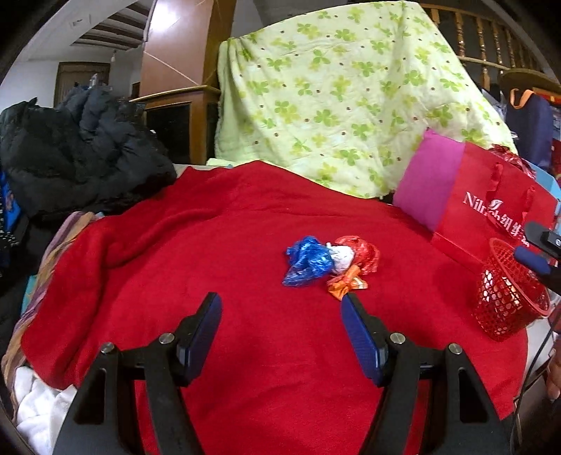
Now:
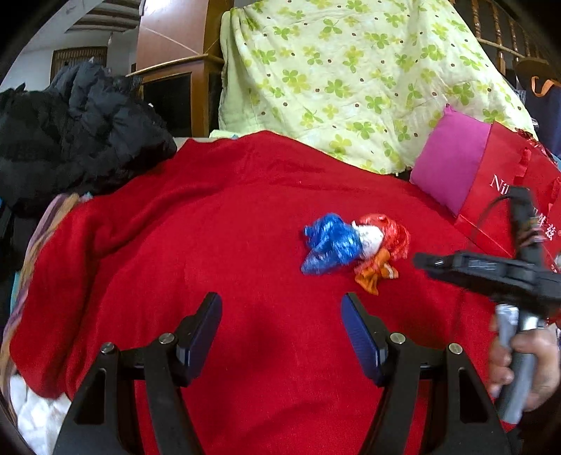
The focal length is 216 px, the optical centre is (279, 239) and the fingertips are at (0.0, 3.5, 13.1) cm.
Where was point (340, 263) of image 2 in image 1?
[315, 277]
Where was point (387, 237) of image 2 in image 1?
[357, 255]
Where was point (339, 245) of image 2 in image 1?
[313, 262]
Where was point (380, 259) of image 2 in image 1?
[351, 273]
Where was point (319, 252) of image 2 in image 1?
[298, 268]
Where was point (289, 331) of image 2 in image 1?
[275, 337]
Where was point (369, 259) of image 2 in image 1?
[341, 274]
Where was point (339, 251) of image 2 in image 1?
[314, 267]
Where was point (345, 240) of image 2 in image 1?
[319, 258]
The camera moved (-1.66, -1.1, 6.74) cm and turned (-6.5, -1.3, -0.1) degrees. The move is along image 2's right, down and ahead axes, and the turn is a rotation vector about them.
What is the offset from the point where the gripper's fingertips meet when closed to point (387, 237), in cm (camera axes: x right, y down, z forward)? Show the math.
Match in image 1: (357, 255)
Lens distortion: too large to triangulate
Estimated depth ~ 31.6 cm
Right of the camera ~ 17.2 cm
Down from the camera ~ -0.4 cm
Offset = (right, down, depth) - fingertips = (17.2, -0.4, 31.6) - (0.0, 3.5, 13.1) = (17.2, -3.9, 18.5) cm
Between the fingers? no
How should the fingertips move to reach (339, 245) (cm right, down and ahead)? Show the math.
Match in image 1: (313, 262)
Lens distortion: small
With the camera's turn undone = (313, 262) rotated by (6.5, 1.3, 0.1) degrees = (318, 238)
Parallax in x = 318 - 339 = -21 px
Pixels from centre = 318 - 279 = 39 px
Depth = (focal length * move right - pixels from centre * move ahead) / parallax = (216 * (-1.66) - 39 * 6.74) / (-21) = (-358.56 - 262.86) / (-21) = -621.42 / (-21) = 29.6 cm
Right of the camera = (x - centre x) * depth / focal length = (339 - 279) * 29.6 / 216 = 8.2 cm
Down from the camera = (y - centre y) * depth / focal length = (245 - 239) * 29.6 / 216 = 0.8 cm
Offset = (right, down, depth) - fingertips = (8.2, 0.8, 29.6) - (0.0, 3.5, 13.1) = (8.2, -2.7, 16.5) cm
Between the fingers? no
